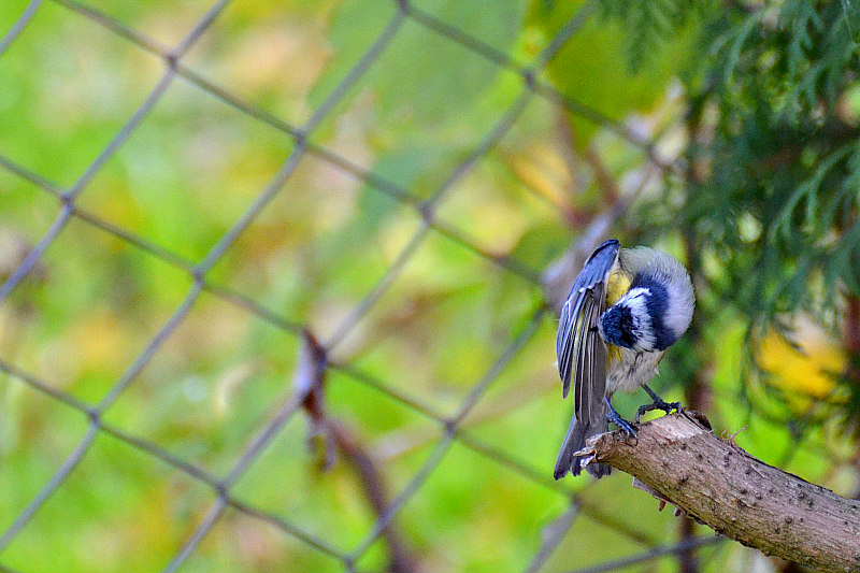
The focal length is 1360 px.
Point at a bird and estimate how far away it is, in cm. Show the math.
Position in the image: (616, 340)
Endpoints: (560, 477), (648, 247)
Size in the image = sqrt((648 - 560)**2 + (477 - 247)**2) = 246 px
Real size ~ 9.8 cm
Distance = focal length * real size / size in the image = 1360 * 9.8 / 246 = 54.2 cm
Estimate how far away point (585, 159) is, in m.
0.751
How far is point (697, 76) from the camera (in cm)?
63.7
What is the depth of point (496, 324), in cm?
75.3
